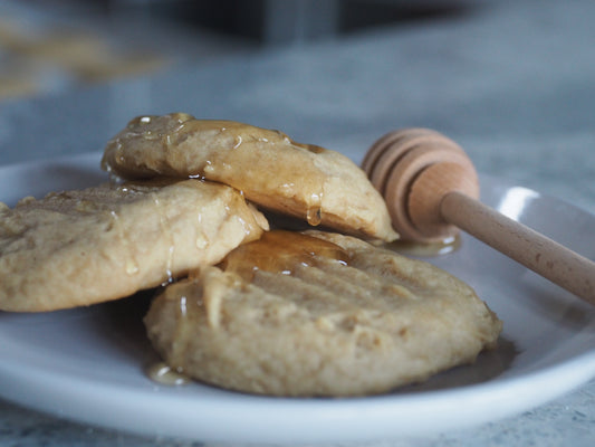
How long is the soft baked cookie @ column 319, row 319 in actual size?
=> 68 millimeters
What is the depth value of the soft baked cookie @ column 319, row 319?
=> 207 millimeters
